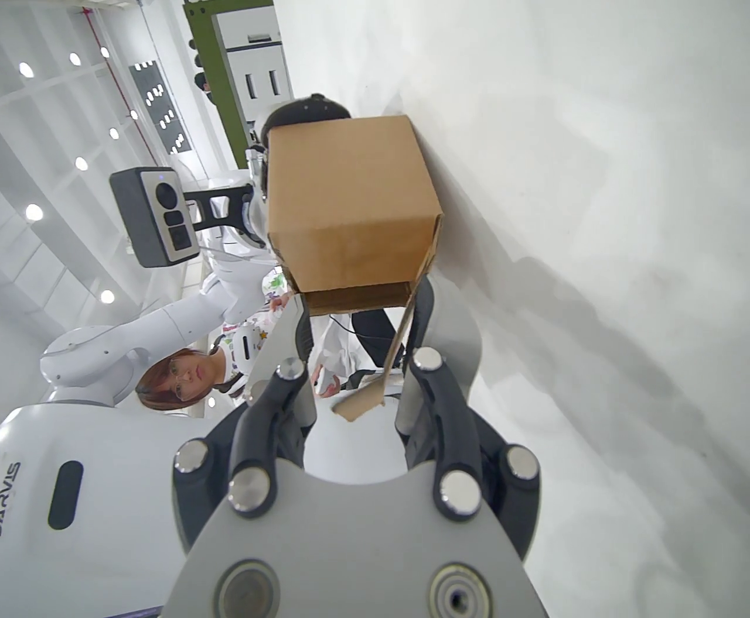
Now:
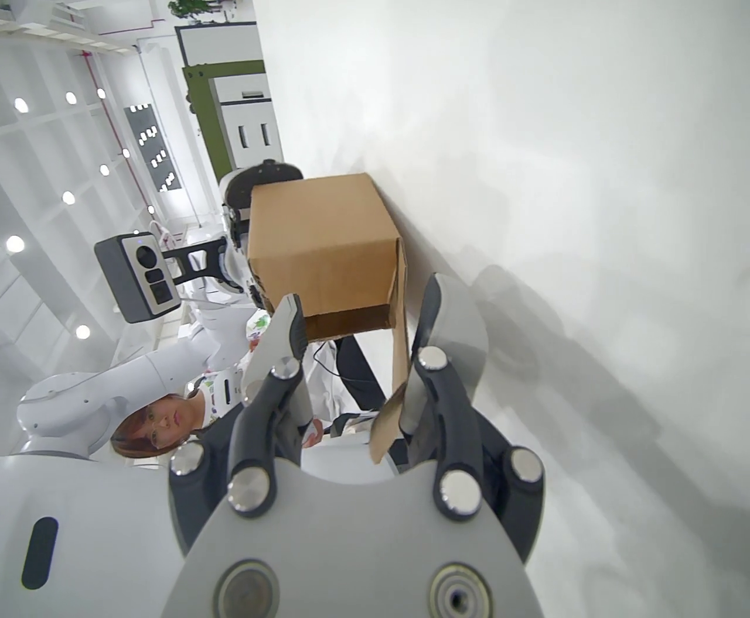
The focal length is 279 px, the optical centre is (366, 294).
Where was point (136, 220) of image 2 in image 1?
hidden
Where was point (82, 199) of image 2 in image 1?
[94, 165]
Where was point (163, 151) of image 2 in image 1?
[171, 111]
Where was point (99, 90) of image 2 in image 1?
[103, 49]
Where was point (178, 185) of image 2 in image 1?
[188, 146]
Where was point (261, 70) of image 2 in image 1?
[269, 4]
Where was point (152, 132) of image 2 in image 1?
[159, 91]
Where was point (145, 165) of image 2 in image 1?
[154, 127]
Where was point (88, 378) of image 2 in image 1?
[108, 331]
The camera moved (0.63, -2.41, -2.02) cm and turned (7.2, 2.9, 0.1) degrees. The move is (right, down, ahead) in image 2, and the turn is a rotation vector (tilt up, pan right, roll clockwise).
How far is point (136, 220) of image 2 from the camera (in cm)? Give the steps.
Same point in image 1: hidden, so can't triangulate
Depth ≈ 567.5 cm
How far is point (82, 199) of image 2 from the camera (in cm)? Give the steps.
Same point in image 1: (94, 165)
Lens distortion: too large to triangulate
Depth ≈ 440.7 cm
